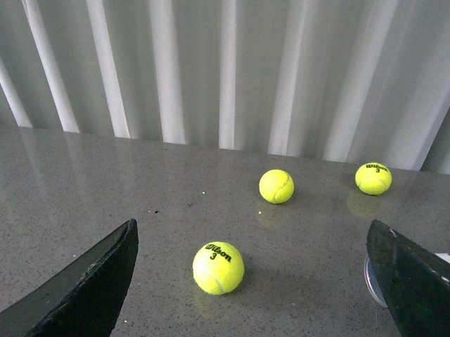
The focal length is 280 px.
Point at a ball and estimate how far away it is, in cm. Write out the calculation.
Pixel: (218, 265)
Edges: (218, 241), (218, 294)
Apparent span = 294 - 241 = 53 px
Actual span ~ 6.5 cm
Depth = focal length * actual span / apparent span = 280 * 6.5 / 53 = 34.3 cm
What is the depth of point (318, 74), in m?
0.62
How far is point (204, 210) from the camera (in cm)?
52.7
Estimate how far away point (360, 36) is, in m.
0.57
